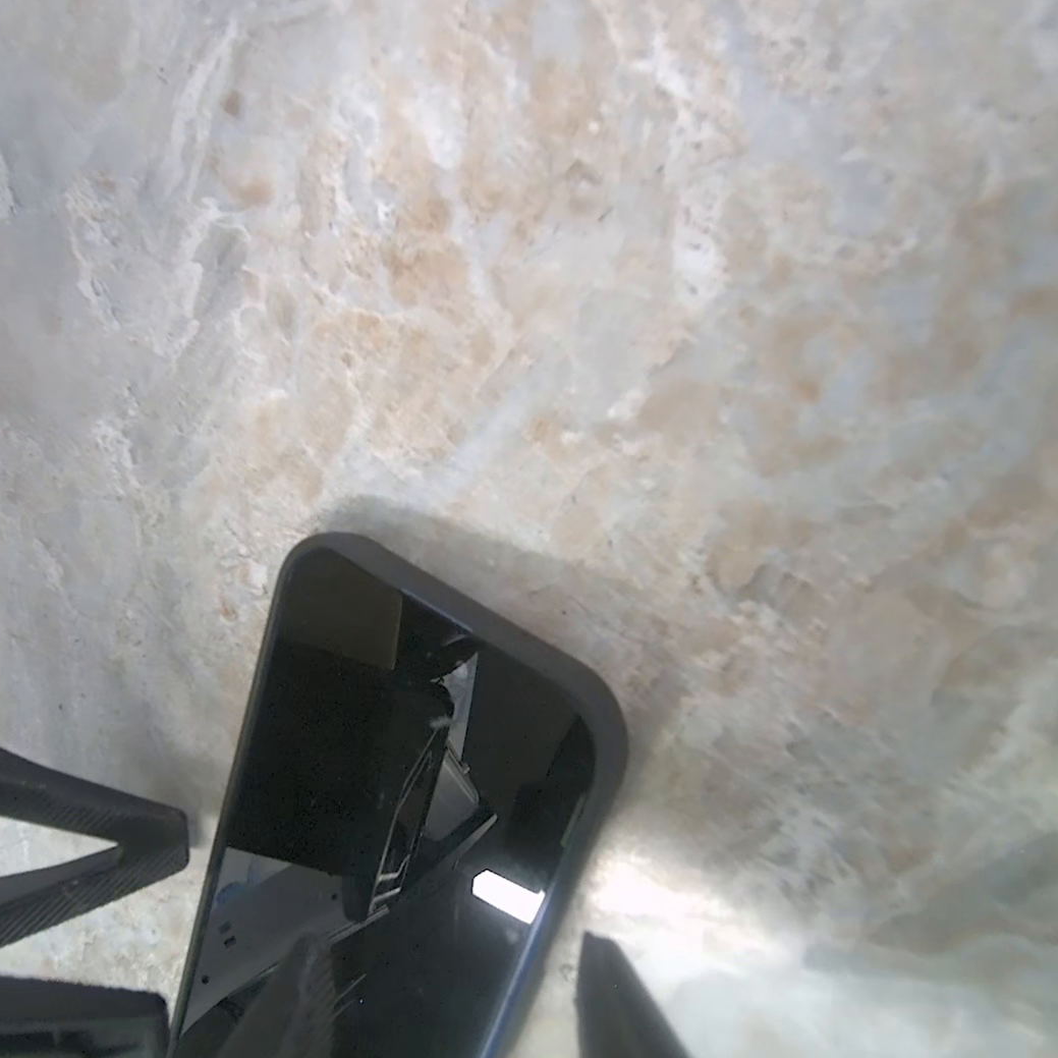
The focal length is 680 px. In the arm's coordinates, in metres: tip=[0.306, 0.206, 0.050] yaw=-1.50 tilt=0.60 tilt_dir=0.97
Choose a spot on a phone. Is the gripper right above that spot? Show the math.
Phone: at (434, 744)
Spot straight below the gripper: (533, 867)
Error right in the picture ≈ -0.020 m
Error up in the picture ≈ 0.018 m
Picture right, in the arm's axes = (cos(yaw), sin(yaw)) = (cos(-1.50), sin(-1.50)) = (0.071, -0.997)
Picture up, in the arm's axes = (-sin(yaw), cos(yaw)) = (0.997, 0.071)
Move = error right · picture right + error up · picture up = -0.020 · (0.071, -0.997) + 0.018 · (0.997, 0.071) = (0.017, 0.021) m
New position = tip + move = (0.306, 0.206) + (0.017, 0.021) = (0.323, 0.227) m
Length of the move = √(0.017² + 0.021²) = 0.027 m
Lined up (within 0.02 m)? 0.027 ≥ 0.02, so no
